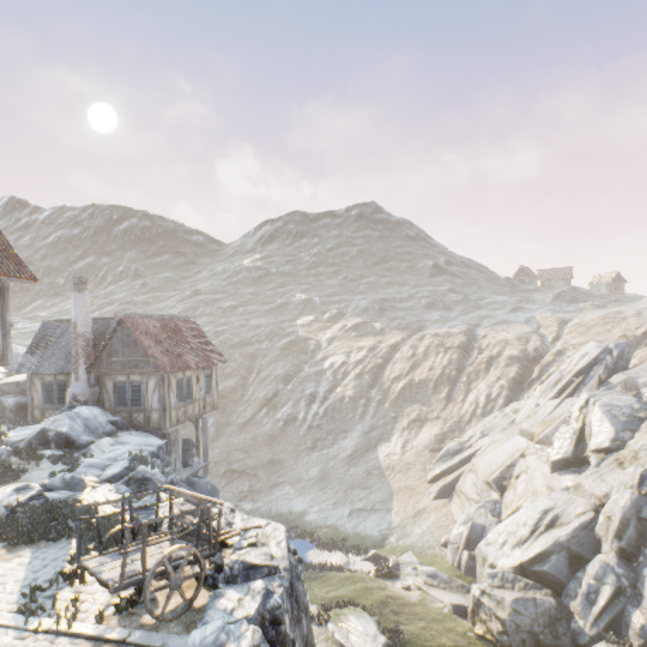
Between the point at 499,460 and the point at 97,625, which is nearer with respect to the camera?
the point at 97,625

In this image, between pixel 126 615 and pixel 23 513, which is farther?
pixel 23 513

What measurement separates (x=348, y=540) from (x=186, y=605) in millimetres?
25071

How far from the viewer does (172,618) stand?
7228 mm

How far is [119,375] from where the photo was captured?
76.3 feet

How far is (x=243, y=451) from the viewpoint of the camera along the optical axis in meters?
43.5

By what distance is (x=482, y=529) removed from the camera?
26672 millimetres

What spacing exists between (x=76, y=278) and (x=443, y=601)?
24856 mm

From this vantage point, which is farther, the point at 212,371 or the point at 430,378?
the point at 430,378

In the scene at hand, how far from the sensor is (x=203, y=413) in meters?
26.6

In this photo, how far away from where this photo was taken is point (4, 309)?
15469mm

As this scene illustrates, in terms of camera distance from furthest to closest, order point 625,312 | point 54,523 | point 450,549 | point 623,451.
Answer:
1. point 625,312
2. point 450,549
3. point 623,451
4. point 54,523

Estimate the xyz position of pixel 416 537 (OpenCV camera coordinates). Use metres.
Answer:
(6.11, 14.26, 29.44)

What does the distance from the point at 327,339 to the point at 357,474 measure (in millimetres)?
30818

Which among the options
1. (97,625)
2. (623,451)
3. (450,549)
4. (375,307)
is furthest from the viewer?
(375,307)

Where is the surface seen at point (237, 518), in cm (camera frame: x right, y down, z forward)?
(-204, 463, 1038)

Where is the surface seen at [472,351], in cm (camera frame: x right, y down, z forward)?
(1851, 377, 5681)

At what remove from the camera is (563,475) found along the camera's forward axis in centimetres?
2577

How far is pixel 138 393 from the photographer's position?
75.5 feet

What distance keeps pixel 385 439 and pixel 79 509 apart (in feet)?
126

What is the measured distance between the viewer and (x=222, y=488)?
3809 cm

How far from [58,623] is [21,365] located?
22.3 metres

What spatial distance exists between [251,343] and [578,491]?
5026cm
